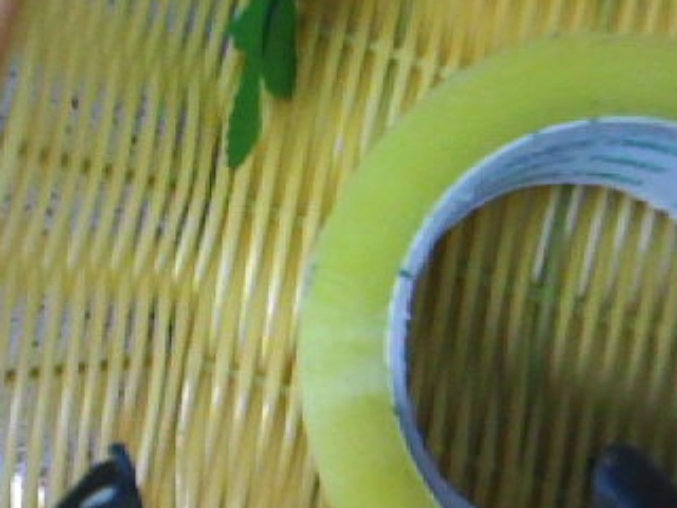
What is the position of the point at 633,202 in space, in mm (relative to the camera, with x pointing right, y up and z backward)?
(65, 11, -226)

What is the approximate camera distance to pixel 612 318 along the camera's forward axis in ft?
0.732

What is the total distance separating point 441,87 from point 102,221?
0.074 m

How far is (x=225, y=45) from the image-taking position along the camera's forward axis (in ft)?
0.752

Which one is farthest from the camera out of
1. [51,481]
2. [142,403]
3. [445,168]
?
[142,403]

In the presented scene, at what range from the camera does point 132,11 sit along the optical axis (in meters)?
0.209

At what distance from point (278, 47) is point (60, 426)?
91 mm

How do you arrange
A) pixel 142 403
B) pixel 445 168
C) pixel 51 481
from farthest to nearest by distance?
pixel 142 403 → pixel 51 481 → pixel 445 168

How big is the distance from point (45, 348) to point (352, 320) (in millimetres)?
63

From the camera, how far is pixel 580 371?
222 mm

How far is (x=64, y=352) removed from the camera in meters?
0.202

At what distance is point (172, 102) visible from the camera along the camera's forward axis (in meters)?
0.220

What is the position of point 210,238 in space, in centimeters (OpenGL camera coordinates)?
(-2.8, 0.4, -22.9)

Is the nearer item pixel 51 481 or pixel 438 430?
pixel 51 481

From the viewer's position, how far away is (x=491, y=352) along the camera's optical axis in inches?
8.81

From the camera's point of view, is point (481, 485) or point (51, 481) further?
point (481, 485)

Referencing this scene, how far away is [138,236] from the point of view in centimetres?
21.7

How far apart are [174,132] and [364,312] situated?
0.072m

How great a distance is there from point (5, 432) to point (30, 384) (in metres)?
0.010

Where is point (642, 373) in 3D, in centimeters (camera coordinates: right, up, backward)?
(6.5, -2.6, -22.1)

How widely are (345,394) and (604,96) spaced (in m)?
0.068

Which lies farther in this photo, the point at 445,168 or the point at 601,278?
the point at 601,278

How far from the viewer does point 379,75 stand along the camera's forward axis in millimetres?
234
